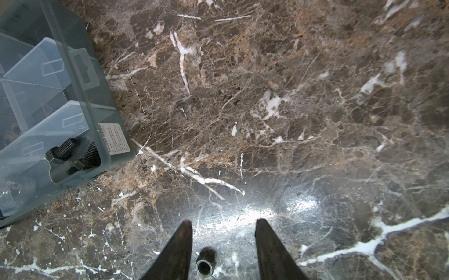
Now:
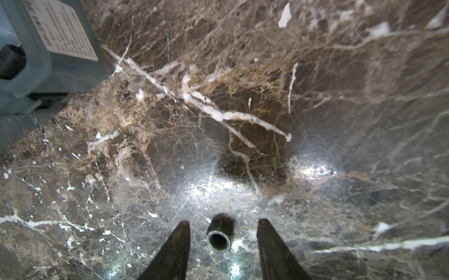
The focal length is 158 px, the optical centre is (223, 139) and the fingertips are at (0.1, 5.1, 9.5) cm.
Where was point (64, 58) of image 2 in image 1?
[115, 156]
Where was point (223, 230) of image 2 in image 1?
[207, 259]
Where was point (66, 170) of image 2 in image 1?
[90, 221]
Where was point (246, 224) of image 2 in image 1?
[223, 253]
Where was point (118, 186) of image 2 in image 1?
[132, 231]
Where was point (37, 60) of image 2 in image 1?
[105, 161]
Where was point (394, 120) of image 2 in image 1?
[295, 182]
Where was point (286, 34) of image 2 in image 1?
[235, 139]
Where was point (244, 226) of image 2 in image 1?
[222, 255]
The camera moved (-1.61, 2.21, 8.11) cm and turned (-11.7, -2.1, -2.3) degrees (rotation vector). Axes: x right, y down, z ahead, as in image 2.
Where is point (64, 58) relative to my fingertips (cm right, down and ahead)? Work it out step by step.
Same point in image 1: (115, 156)
Lens distortion: small, but non-square pixels can throw off triangulation
Depth ≈ 9.1 cm
Right of the camera ≈ -9.3 cm
Down from the camera ≈ -4.3 cm
From the fingertips = (right, down, depth) − fingertips = (-9.3, -4.3, 9.1) − (0.1, 5.1, 9.5) = (-9.4, -9.4, -0.4) cm
Would closing now pinch that exact spot? no
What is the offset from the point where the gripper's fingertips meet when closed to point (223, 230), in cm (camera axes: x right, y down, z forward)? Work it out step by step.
Same point in image 1: (207, 259)
Lens distortion: small, but non-square pixels can throw off triangulation
Depth ≈ 12.5 cm
Right of the camera ≈ 0.0 cm
Down from the camera ≈ 6.8 cm
From the fingertips = (right, down, depth) − fingertips = (0.0, 6.8, 12.5) − (0.1, 5.1, 9.5) = (-0.1, 1.7, 3.0) cm
Would closing now pinch that exact spot? no
